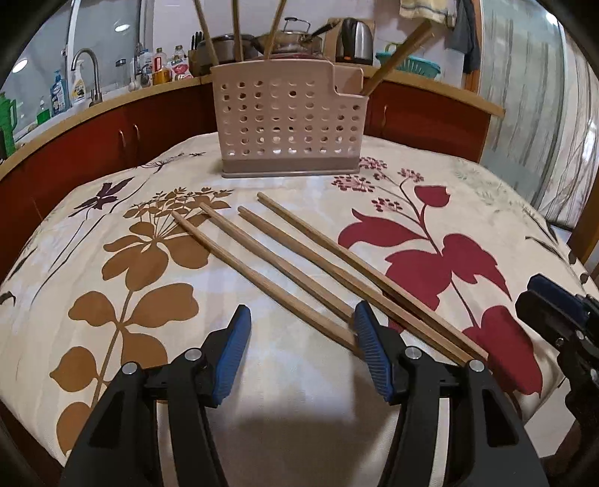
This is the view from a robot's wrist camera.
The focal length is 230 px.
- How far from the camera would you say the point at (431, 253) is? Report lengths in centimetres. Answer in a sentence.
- Seen from the camera, the point at (431, 253) lies at a depth of 17.6 cm.
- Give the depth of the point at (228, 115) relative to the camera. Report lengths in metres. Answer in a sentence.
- In camera coordinates, the point at (228, 115) has a depth of 0.222 m.
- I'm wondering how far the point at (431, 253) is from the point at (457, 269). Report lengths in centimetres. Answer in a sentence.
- Measured point to point, the point at (457, 269) and the point at (431, 253) are 2.9 cm apart.
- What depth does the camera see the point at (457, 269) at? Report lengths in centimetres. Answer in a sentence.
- The point at (457, 269) lies at roughly 16.2 cm from the camera.
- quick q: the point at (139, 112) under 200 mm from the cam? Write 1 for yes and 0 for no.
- 0
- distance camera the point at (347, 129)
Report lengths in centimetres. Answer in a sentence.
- The point at (347, 129) is at a depth of 24.8 cm.
